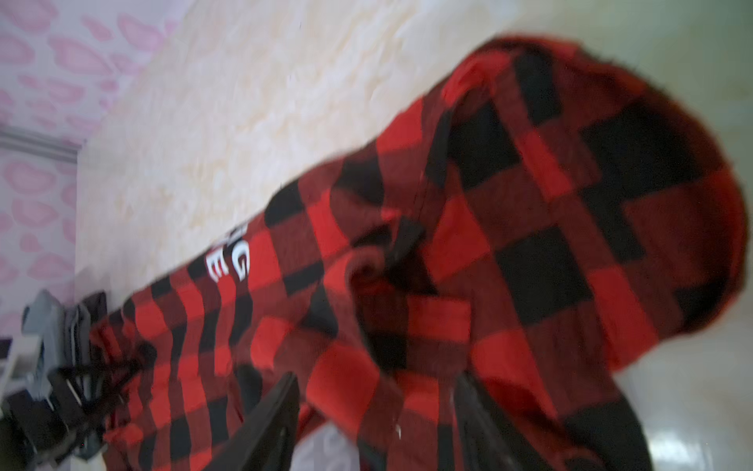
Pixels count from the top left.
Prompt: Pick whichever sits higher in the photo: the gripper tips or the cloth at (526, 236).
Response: The cloth at (526, 236).

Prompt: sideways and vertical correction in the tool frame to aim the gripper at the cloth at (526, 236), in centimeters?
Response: Right by 8.5 centimeters, up by 2.3 centimeters.

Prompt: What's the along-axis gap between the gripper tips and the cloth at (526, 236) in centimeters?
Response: 6.6 centimeters.

